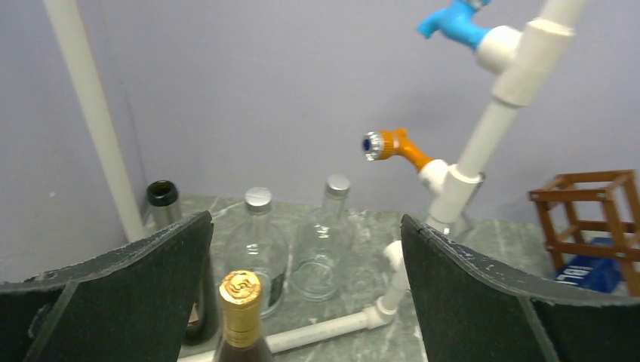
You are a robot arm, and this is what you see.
Q: With x forward, y left, z up as the camera axes, give the position of the wine bottle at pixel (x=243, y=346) relative to the gripper's fingertips in m.
A: (0.094, 0.051, -0.105)
